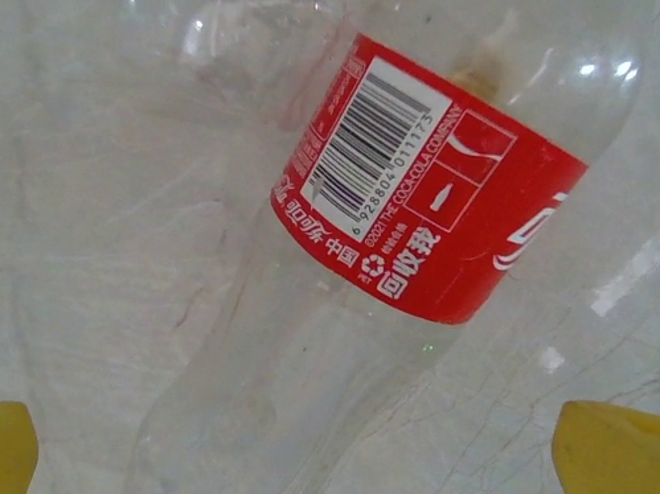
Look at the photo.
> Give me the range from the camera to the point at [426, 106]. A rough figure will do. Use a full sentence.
Looking through the camera, the point at [426, 106] is about 10 centimetres away.
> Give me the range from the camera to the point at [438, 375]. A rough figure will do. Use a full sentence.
Looking through the camera, the point at [438, 375] is about 18 centimetres away.
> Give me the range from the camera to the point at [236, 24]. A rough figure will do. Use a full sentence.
Looking through the camera, the point at [236, 24] is about 16 centimetres away.
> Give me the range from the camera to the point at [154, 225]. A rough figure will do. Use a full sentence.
Looking through the camera, the point at [154, 225] is about 19 centimetres away.
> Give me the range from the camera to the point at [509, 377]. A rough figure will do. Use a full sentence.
Looking through the camera, the point at [509, 377] is about 18 centimetres away.
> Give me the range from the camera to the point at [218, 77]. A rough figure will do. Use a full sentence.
Looking through the camera, the point at [218, 77] is about 17 centimetres away.
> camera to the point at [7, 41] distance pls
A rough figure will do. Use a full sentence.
From the lens, the point at [7, 41] is about 18 centimetres away.
